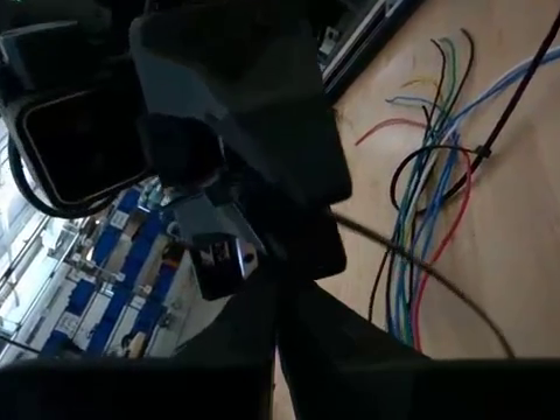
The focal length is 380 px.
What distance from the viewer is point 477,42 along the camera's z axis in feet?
1.064

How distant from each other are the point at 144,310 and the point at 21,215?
71.53 inches

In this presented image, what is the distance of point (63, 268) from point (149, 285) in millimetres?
961

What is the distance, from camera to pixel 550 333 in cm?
16.9

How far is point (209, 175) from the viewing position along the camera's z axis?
0.474 feet

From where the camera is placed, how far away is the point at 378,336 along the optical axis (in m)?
0.066

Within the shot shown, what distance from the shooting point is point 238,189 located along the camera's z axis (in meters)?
0.127

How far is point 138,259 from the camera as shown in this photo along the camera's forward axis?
420.0 centimetres

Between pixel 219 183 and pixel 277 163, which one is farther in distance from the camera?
pixel 219 183

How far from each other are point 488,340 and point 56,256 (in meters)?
4.602

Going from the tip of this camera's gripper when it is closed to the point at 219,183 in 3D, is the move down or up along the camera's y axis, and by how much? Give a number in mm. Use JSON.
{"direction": "up", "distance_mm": 29}

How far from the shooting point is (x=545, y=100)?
232 mm

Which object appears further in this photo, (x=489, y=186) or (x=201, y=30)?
(x=489, y=186)

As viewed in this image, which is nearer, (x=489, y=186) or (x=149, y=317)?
(x=489, y=186)

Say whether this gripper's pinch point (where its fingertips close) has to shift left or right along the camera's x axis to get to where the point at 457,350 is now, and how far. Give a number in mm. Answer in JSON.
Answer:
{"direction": "right", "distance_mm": 92}

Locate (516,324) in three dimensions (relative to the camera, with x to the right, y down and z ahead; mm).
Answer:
(108, 53, 183)

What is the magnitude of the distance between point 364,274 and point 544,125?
153mm

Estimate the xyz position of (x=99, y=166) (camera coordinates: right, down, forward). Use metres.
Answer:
(-0.074, -0.018, 0.149)

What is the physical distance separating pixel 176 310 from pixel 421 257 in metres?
4.229

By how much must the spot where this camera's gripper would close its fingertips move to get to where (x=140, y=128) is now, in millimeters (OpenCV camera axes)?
(-59, -54, 45)

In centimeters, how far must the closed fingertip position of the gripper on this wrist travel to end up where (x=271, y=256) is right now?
0.8

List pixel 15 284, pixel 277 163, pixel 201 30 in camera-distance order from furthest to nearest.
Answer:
pixel 15 284 → pixel 201 30 → pixel 277 163

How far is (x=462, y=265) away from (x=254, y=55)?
180mm

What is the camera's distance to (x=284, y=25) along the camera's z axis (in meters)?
0.120

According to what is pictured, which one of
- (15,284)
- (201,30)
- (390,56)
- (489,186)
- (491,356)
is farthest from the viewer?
(15,284)

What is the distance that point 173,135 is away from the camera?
0.147 meters

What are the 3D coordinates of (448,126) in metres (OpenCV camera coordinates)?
(0.128, -0.064, 0.302)
